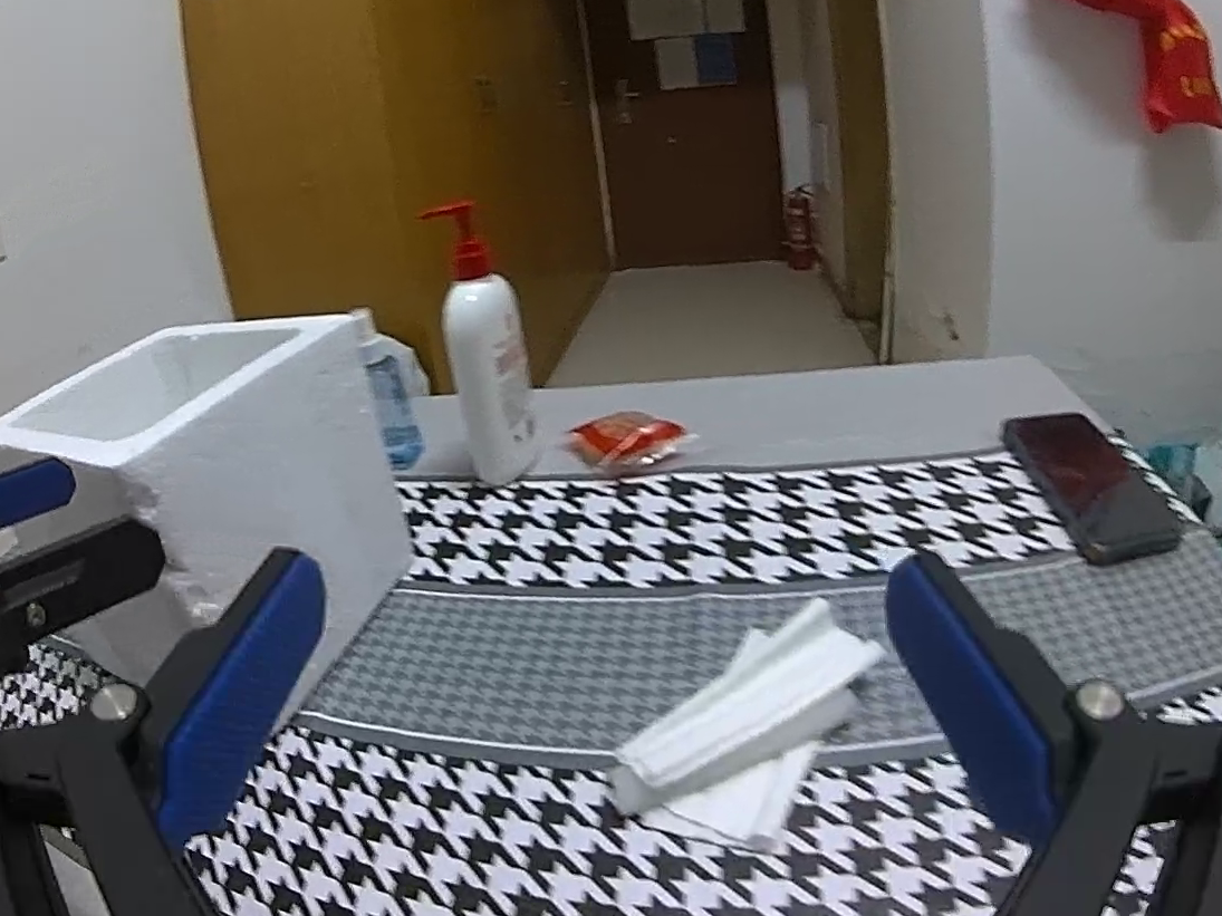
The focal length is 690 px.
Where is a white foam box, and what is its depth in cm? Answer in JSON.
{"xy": [240, 437], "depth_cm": 26.9}
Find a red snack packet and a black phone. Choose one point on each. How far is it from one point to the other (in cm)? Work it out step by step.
Red snack packet: at (631, 437), depth: about 47.8 cm
Black phone: at (1102, 498), depth: about 33.4 cm
Difference across the image: about 29.0 cm
Depth difference = 47.8 - 33.4 = 14.4 cm
Total distance = sqrt(difference across the image^2 + depth difference^2) = sqrt(29.0^2 + 14.4^2) = 32.4 cm
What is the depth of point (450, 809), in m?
0.234
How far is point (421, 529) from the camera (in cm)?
44.2
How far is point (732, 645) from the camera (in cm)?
30.9
